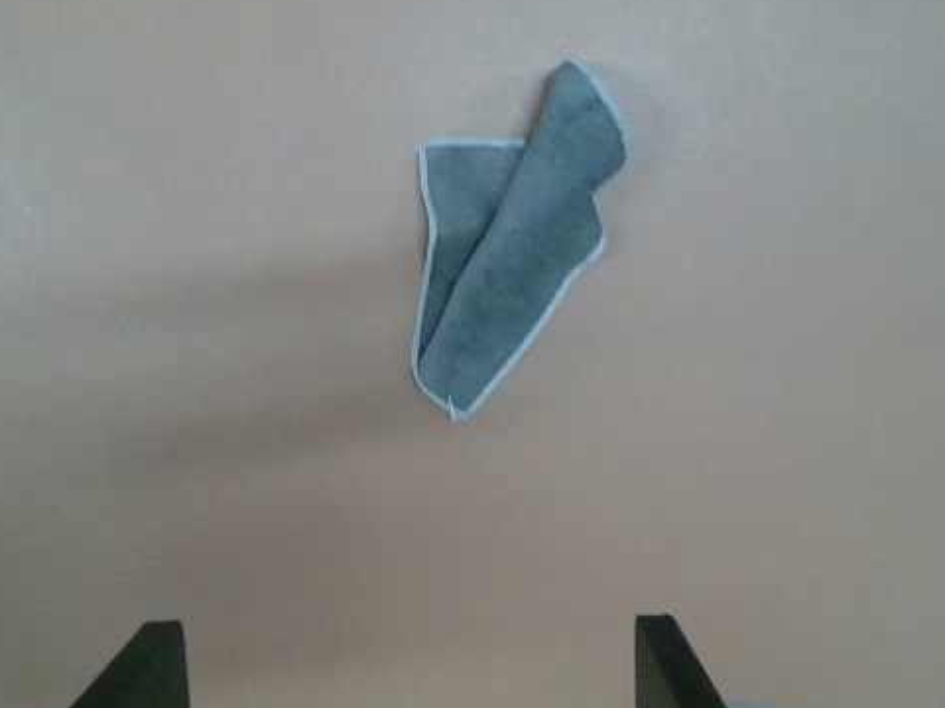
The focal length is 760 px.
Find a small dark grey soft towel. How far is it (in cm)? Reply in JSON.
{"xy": [514, 225], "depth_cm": 50.9}
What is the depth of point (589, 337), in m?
0.572
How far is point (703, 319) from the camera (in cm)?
56.8
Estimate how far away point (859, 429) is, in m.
0.587
